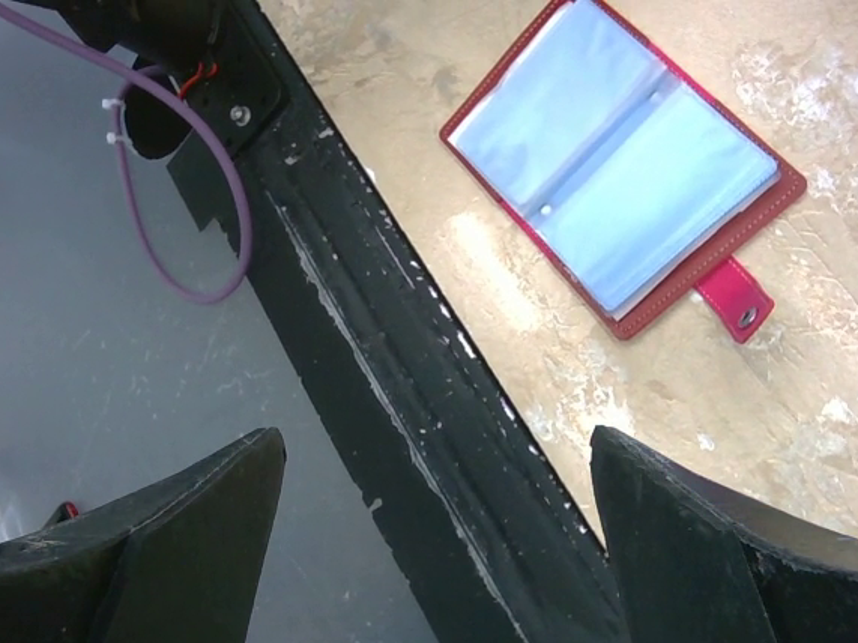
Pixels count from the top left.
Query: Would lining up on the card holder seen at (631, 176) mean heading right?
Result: Yes
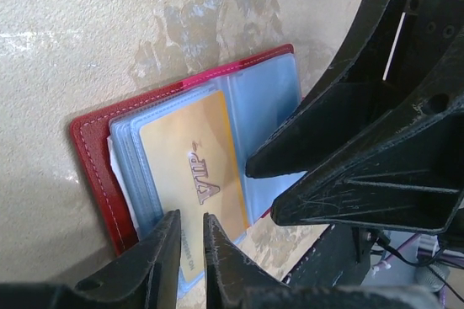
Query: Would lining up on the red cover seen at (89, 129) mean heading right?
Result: No
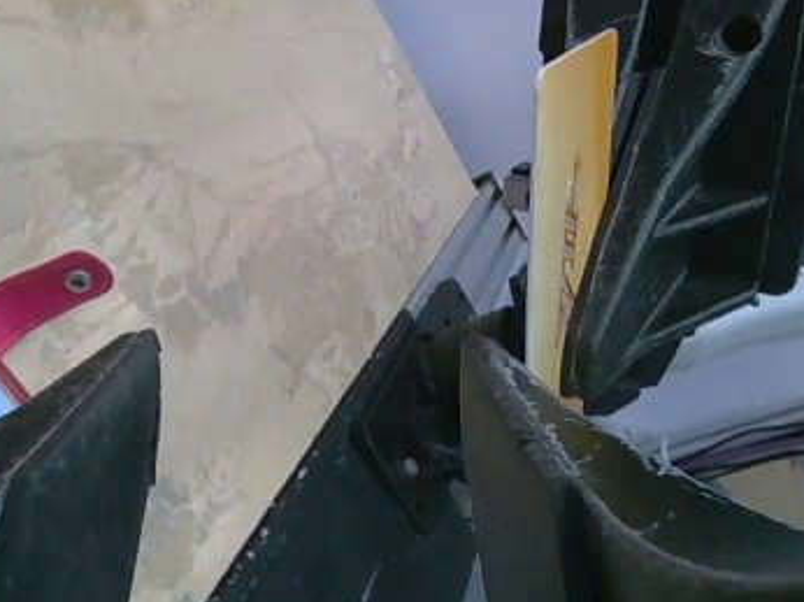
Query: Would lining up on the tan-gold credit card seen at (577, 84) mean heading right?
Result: Yes
